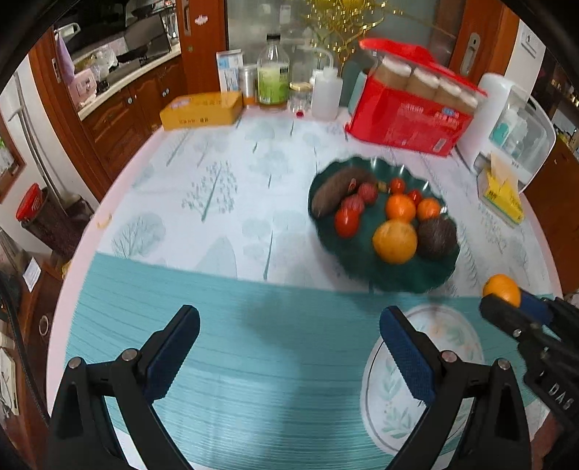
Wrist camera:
Operator: Looking at this photo, what's the depth of the spot at pixel x=109, y=322? Reply in plain English.
Robot: 0.204 meters or so.
Operator: Can you measure the spot at pixel x=249, y=54 to the spot at pixel x=339, y=352? Reply in plain English.
Robot: Roughly 0.657 meters in a straight line.
Operator: Checking: how far is the spot at pixel x=220, y=195 from my camera right now? Reply in plain English.
Robot: That's 0.324 meters.
Operator: Camera-to-spot at pixel x=182, y=314 range? Reply in plain English.
Robot: Roughly 0.093 meters from the viewpoint.
Operator: Which one is more distant from the lens: the spot at pixel x=339, y=352 or the spot at pixel x=390, y=199? Reply in plain English.
Robot: The spot at pixel x=390, y=199.
Operator: Find the depth of the spot at pixel x=249, y=54. Reply in plain English.
Robot: I'd estimate 0.440 meters.
Operator: For the log: distance between the spot at pixel x=420, y=105 and the spot at pixel x=220, y=195? Reply in plain English.
Robot: About 0.398 meters, straight-line.
Operator: Work out how far the spot at pixel x=420, y=105 is from the camera's viewpoint. Reply in plain English.
Robot: Looks like 0.323 meters.
